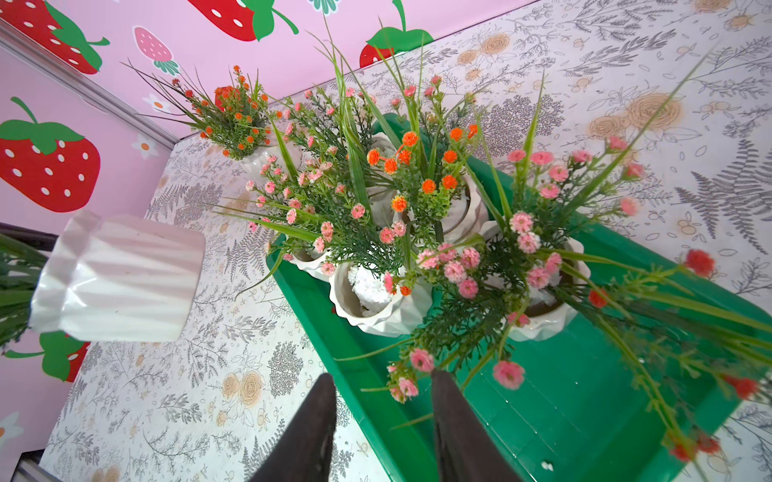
how far left-right is the white ribbed pot at (x=403, y=313) relative to the hand
Answer in cm. A rough figure will do. Answer: 2 centimeters to the right or so.
Distance of the white ribbed pot at (x=403, y=313) from the lens (cm)? A rough figure will do. Answer: 25 centimeters, roughly.
